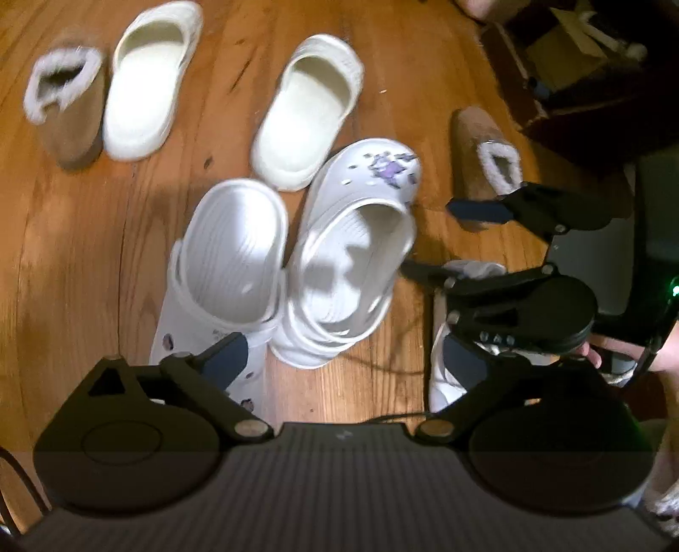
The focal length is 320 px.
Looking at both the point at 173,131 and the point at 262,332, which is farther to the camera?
the point at 173,131

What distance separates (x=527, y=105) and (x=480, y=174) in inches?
13.87

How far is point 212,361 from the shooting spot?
3.96 inches

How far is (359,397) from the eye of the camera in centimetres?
34.6

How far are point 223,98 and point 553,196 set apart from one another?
37.6 cm

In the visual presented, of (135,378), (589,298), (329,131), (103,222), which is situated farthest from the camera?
(329,131)

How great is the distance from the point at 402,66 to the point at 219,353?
568 millimetres

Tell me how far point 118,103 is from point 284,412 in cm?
39.6

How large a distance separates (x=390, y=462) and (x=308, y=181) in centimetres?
33.8

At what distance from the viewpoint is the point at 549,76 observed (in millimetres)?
557

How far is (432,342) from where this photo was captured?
40.1cm

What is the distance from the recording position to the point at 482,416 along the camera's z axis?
0.209ft

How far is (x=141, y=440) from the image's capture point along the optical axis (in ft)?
0.158

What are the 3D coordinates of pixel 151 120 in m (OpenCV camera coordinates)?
(-0.211, -0.159, 0.272)

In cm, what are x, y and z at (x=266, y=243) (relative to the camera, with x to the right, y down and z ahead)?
(-7.0, -2.1, 28.1)

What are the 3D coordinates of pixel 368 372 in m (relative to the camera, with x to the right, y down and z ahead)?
(0.030, 0.125, 0.357)

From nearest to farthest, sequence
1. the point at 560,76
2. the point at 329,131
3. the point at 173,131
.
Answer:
the point at 173,131
the point at 329,131
the point at 560,76

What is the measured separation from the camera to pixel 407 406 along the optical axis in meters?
0.369

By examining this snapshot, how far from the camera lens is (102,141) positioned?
255 mm

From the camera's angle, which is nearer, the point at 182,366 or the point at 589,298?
the point at 182,366

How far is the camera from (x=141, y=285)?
269mm

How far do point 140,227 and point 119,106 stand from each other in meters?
0.149

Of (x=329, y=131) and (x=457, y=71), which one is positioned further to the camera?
(x=457, y=71)
